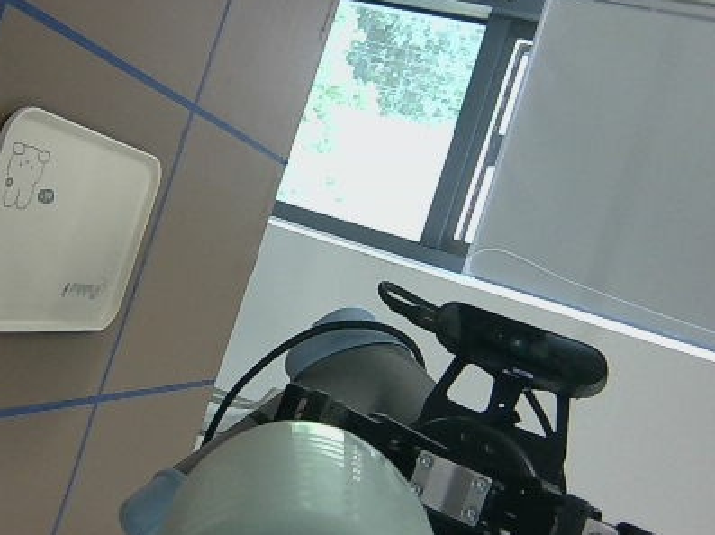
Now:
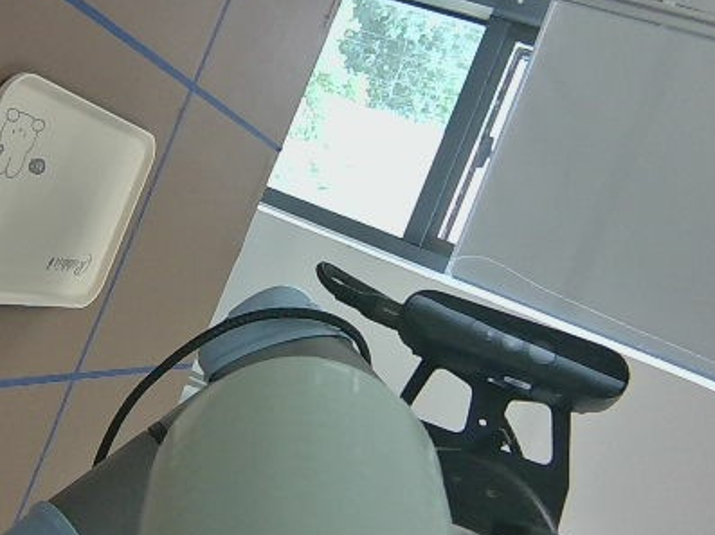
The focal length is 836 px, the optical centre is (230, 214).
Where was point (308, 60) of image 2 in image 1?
[308, 73]
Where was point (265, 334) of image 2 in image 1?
moved
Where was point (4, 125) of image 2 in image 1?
[11, 158]
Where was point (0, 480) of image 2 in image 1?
[33, 504]
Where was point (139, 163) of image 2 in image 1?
[146, 186]
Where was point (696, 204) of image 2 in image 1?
[710, 187]
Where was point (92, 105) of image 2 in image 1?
[95, 133]
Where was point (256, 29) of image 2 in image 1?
[252, 48]
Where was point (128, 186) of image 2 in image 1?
[137, 209]
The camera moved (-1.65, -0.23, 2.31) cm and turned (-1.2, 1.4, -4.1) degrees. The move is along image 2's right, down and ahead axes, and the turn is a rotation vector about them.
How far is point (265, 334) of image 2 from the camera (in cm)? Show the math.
Same point in image 1: it moved, so can't triangulate
Depth by eye ≈ 47.8 cm
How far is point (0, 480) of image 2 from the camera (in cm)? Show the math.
Same point in image 1: (33, 504)
Lens distortion: small
Corrected for the turn = (33, 504) rotated by (1.2, -1.4, 4.1) degrees = (-7, 471)
Parallax in y = 471 - 480 = -9 px, too small to triangulate
Depth by eye ≈ 98.7 cm
